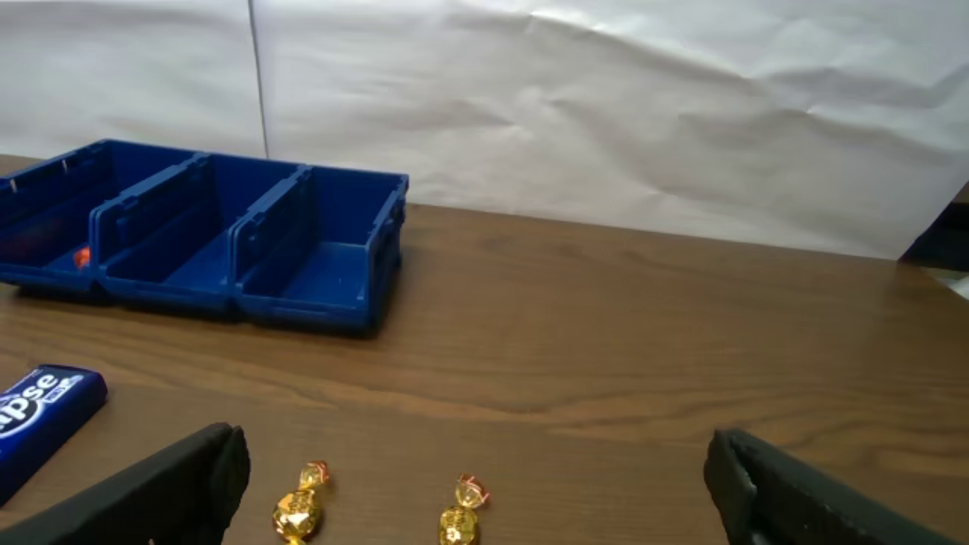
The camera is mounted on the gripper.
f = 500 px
For a straight-on approach to the gold candy @ column 297, row 513, shift the end effector 9 cm left and 15 cm down.
The off-center distance of the blue tray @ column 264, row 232 from the gripper centerline is 18 cm left.
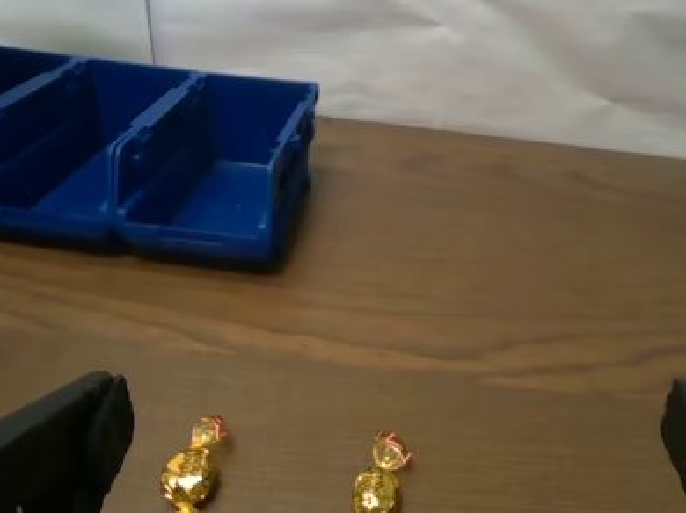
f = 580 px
For a straight-on approach to the gold candy @ column 189, row 476, shift the end effector 9 cm left and 15 cm down.
The off-center distance of the blue tray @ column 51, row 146 from the gripper centerline is 27 cm left.
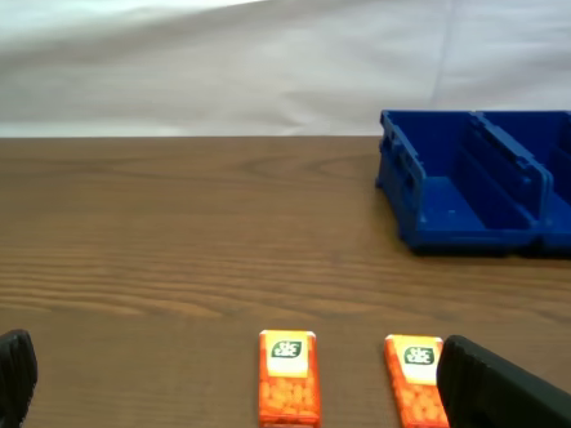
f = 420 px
For a straight-on approach to the orange mint box @ column 290, row 384, shift the end effector 3 cm right and 14 cm down.
The off-center distance of the blue tray @ column 504, row 181 from the gripper centerline is 23 cm right.
